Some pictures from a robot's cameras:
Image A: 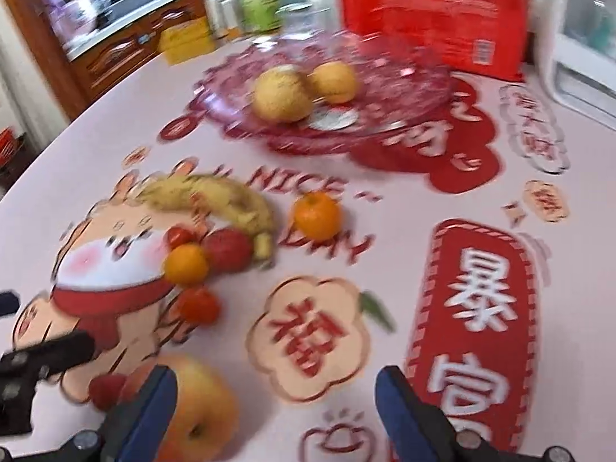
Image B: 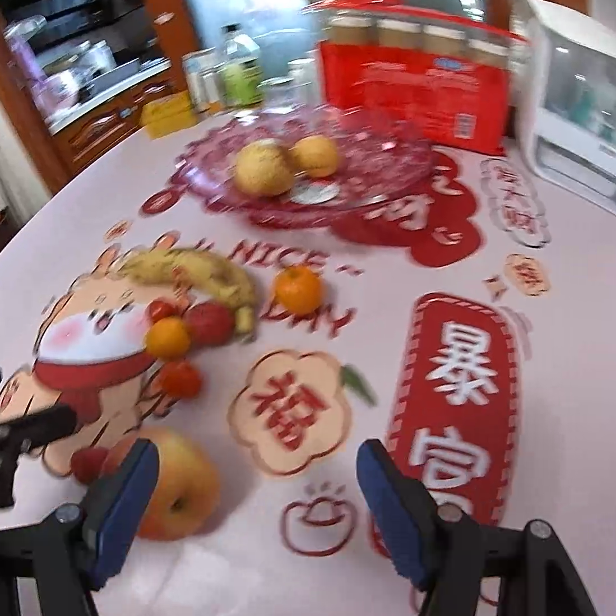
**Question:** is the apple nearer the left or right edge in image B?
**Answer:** left

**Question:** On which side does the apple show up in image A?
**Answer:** left

